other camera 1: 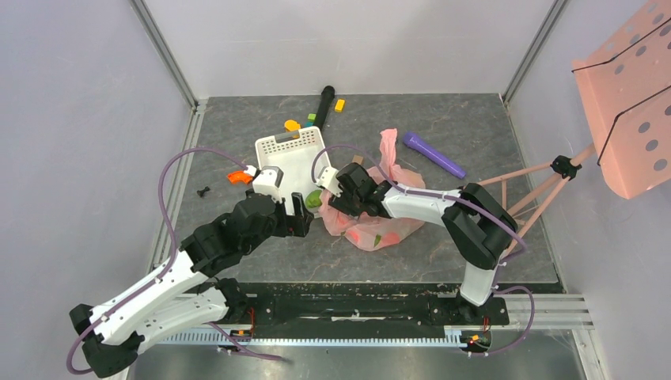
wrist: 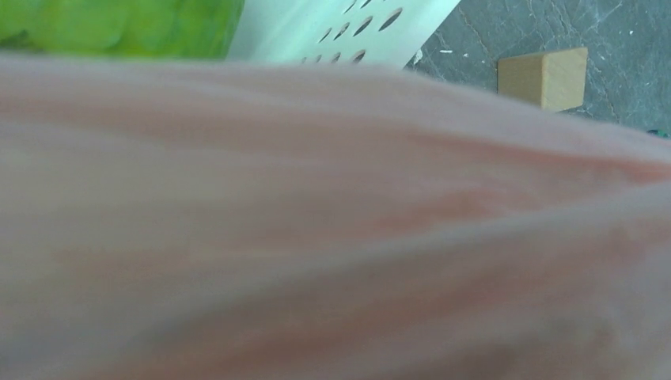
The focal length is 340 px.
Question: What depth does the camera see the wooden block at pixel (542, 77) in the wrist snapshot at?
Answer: 16.8 cm

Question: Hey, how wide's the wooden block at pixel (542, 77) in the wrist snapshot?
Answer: 2.8 cm

